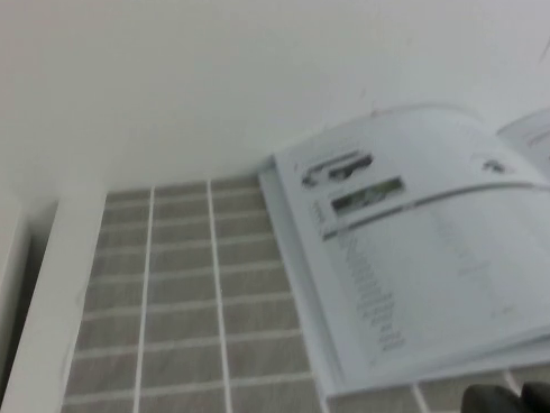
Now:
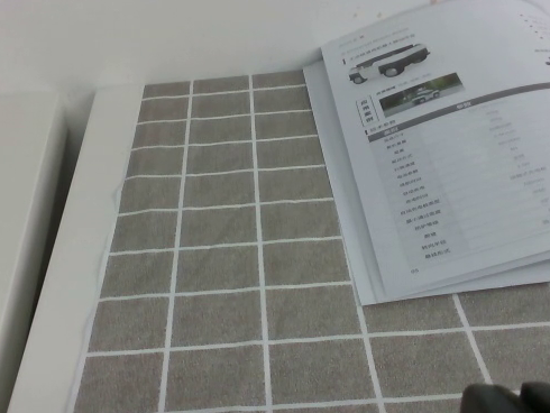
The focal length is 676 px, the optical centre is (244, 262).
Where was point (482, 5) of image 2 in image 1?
[419, 116]
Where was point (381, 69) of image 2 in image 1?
[330, 173]
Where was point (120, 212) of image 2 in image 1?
[84, 315]
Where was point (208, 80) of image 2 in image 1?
[168, 185]
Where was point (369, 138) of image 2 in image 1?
[323, 237]
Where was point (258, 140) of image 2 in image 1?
[218, 241]
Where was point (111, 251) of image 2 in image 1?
[76, 352]
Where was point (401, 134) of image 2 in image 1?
[352, 233]
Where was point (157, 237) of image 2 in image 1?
[122, 336]
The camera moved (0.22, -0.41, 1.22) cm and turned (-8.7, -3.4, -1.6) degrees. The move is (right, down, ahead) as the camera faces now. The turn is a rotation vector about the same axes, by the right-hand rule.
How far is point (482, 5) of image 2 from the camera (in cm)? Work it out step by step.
Match in image 1: (419, 116)
Lens distortion: small
With the camera's turn undone = (419, 116) rotated by (8.7, 3.4, 1.6) degrees = (478, 6)
Parallax in x = 478 - 482 = -4 px, too small to triangulate
Depth by eye ~ 53.2 cm
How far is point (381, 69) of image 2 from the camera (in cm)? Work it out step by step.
Match in image 1: (330, 173)
Lens distortion: small
With the camera's turn undone = (330, 173) rotated by (8.7, 3.4, 1.6) degrees = (379, 67)
Parallax in x = 379 - 381 = -2 px, too small to triangulate
Depth by eye ~ 51.0 cm
